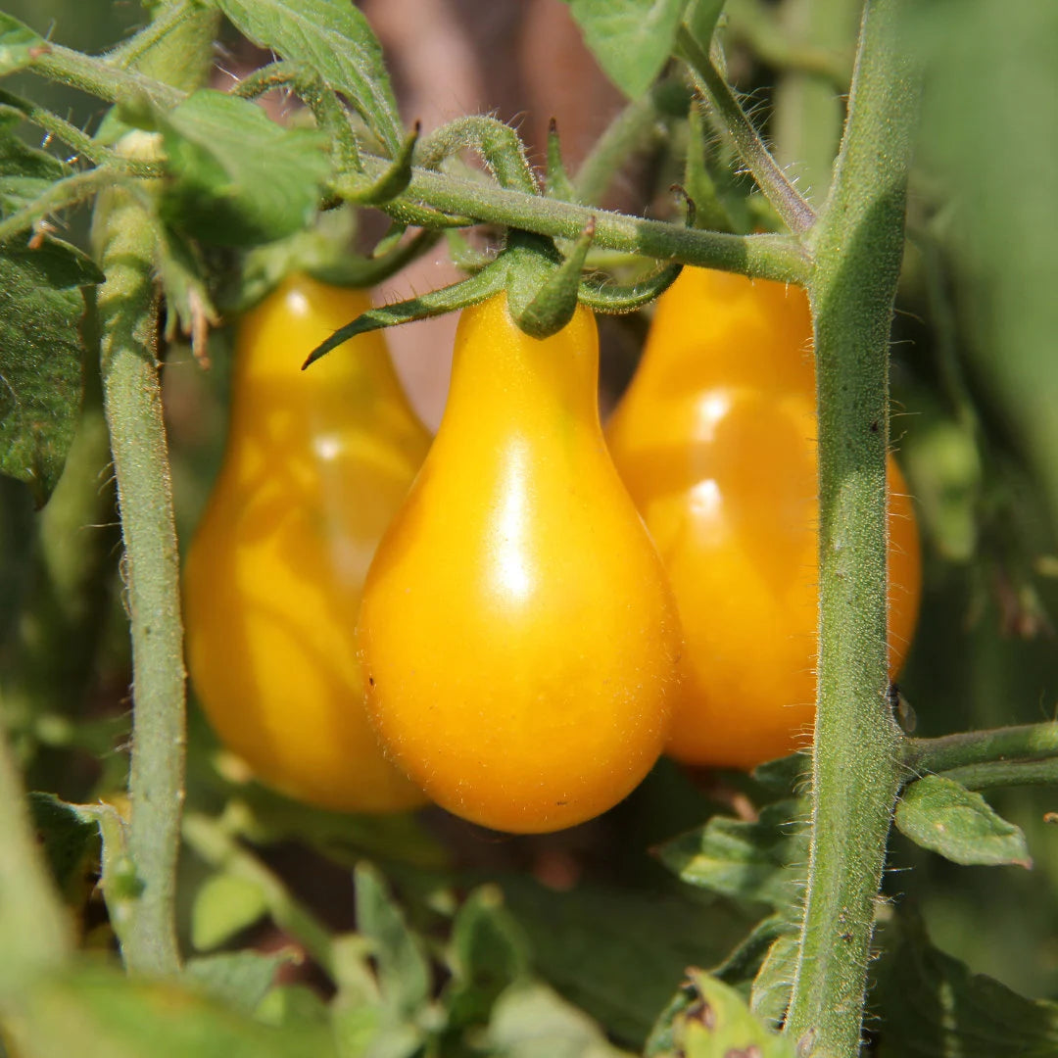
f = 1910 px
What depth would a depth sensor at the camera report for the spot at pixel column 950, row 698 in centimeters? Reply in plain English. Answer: Maybe 25.0 cm.
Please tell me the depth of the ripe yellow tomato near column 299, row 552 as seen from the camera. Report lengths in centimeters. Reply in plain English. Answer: The ripe yellow tomato near column 299, row 552 sits about 18.7 cm away.
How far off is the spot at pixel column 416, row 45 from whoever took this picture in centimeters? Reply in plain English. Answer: Depth: 27.8 cm.
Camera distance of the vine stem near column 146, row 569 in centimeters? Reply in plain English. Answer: Roughly 16.8 cm from the viewpoint.
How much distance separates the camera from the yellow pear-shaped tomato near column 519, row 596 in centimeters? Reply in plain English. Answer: Approximately 15.8 cm.
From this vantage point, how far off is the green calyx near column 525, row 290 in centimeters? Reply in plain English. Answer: About 16.3 cm from the camera.
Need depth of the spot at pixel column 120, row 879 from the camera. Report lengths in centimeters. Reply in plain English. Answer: Roughly 16.0 cm from the viewpoint.
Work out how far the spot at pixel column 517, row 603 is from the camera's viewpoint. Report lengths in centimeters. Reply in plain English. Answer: About 15.8 cm.
